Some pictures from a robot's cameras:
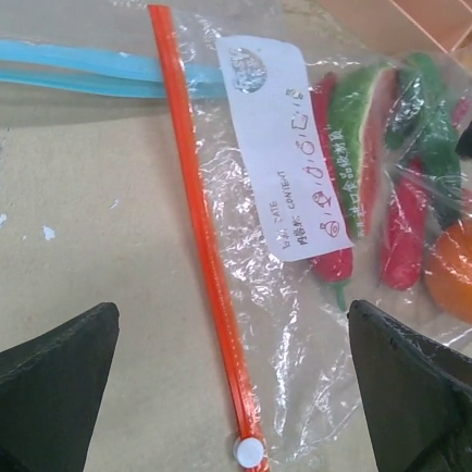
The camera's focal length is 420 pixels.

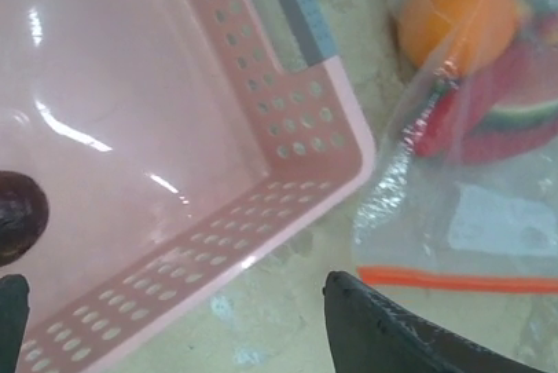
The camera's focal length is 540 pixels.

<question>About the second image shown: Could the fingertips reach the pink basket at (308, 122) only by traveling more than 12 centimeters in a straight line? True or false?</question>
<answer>true</answer>
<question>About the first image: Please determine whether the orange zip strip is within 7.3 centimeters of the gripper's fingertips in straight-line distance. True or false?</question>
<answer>false</answer>
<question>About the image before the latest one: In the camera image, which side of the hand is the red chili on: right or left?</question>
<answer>right</answer>
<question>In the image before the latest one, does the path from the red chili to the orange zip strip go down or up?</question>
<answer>up</answer>
